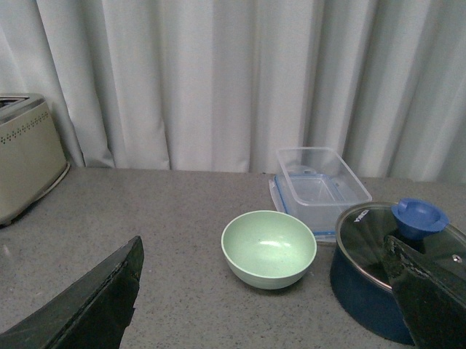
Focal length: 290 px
forward gap from the fingertips along the gripper's pointing direction to the green bowl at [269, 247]: 27.7 cm
the green bowl L/R of the jaws: right
the green bowl above/below tool axis (wrist cam): 26.6 cm down
